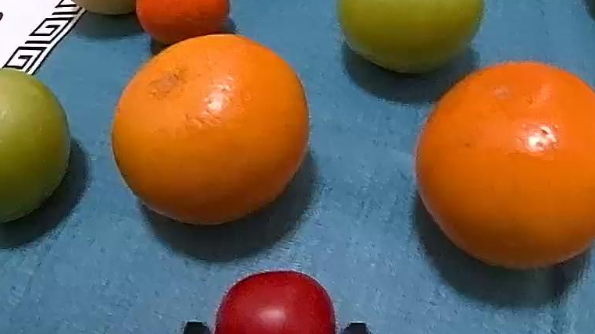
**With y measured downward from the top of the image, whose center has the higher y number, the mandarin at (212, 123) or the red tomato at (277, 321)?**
The red tomato

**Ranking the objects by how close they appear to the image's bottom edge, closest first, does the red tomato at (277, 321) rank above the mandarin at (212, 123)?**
Yes

